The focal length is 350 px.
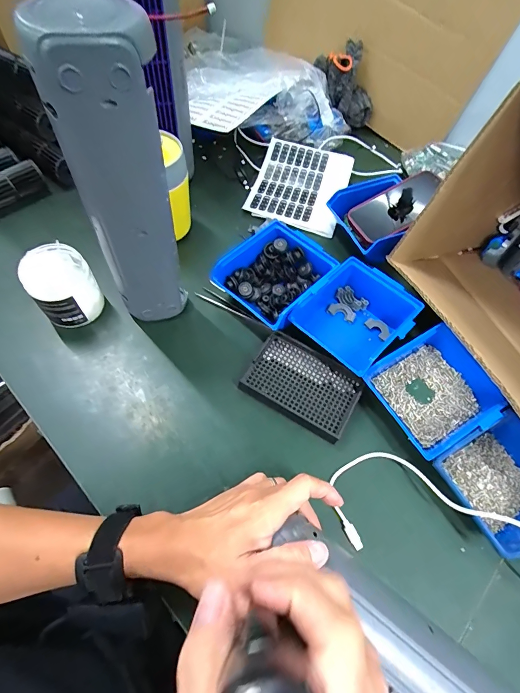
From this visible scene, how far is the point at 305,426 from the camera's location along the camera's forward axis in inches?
16.72

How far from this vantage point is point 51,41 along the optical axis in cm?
21.9

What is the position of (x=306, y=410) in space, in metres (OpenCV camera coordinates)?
(0.056, 0.078, 0.429)

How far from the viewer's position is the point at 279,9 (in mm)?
825

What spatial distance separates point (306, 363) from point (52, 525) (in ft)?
1.03

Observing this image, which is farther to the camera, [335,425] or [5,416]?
[5,416]

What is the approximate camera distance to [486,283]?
0.52 metres

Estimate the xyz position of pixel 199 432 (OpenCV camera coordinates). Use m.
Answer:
(-0.073, 0.103, 0.423)

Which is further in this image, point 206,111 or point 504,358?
point 206,111

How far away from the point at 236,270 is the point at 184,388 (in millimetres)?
175

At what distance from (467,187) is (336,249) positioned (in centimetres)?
21.3

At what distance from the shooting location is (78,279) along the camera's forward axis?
44.2 centimetres

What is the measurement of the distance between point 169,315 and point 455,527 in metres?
0.42

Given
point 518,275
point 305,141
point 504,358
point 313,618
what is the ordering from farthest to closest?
point 305,141 → point 518,275 → point 504,358 → point 313,618

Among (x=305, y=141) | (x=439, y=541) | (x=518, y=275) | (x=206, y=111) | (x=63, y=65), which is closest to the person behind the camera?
(x=63, y=65)

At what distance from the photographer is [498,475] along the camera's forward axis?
40.8 cm

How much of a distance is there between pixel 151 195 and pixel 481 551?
20.06 inches

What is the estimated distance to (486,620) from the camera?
1.163 feet

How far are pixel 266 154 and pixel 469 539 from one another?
66.7 centimetres

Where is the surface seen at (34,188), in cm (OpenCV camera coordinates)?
(-36.4, -25.5, 57.2)

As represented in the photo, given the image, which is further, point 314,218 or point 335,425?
point 314,218

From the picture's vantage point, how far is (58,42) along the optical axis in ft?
0.72

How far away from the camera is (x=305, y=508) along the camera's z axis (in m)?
0.35
